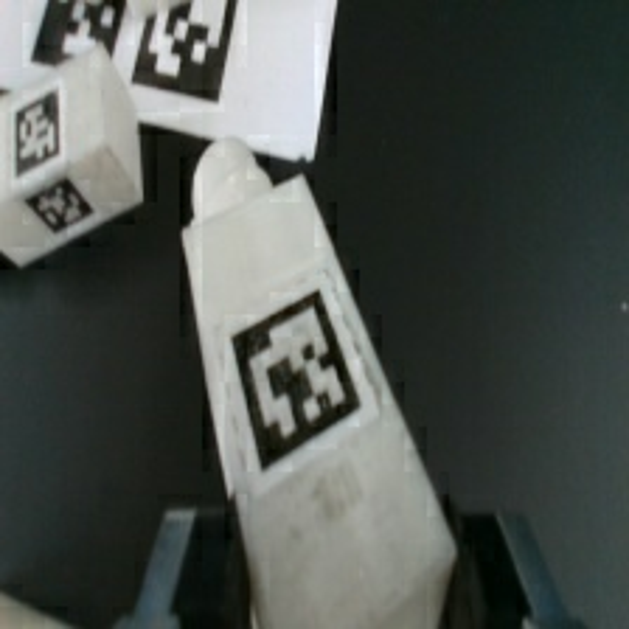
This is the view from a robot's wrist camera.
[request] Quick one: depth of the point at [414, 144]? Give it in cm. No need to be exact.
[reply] 19
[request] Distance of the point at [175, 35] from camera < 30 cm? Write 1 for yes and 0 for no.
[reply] 1
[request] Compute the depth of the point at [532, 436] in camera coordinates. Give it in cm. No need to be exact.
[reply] 17
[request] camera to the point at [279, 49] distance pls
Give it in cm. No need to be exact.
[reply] 21
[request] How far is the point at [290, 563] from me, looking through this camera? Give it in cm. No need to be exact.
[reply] 8
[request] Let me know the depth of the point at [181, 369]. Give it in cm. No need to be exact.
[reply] 19
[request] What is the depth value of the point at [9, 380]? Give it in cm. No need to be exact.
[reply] 20
